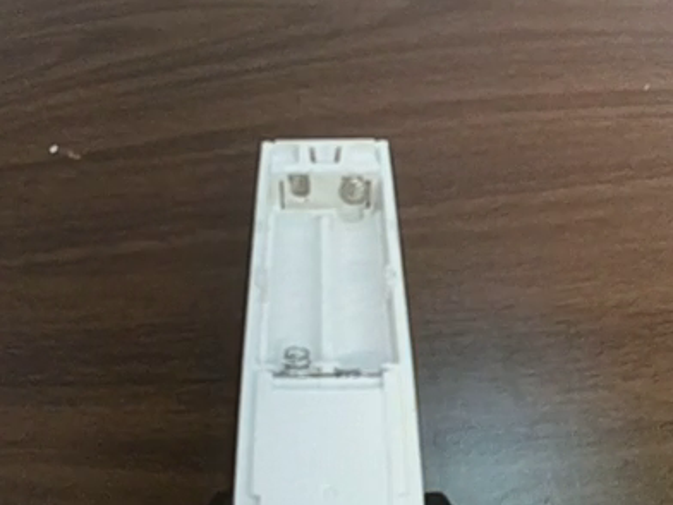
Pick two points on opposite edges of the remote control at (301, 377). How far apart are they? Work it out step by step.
Actual span ≈ 2.9 cm
Edges: (241, 377), (412, 377)
Span in pixels = 412 - 241 = 171 px
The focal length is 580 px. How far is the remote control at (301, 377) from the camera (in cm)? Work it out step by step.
Depth = focal length * actual span / span in pixels = 580 * 2.9 / 171 = 9.8 cm
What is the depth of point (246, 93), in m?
0.181
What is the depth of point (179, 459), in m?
0.117
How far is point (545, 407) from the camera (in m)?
0.120
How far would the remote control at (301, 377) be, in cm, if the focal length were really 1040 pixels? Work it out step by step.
Depth = focal length * actual span / span in pixels = 1040 * 2.9 / 171 = 17.6 cm
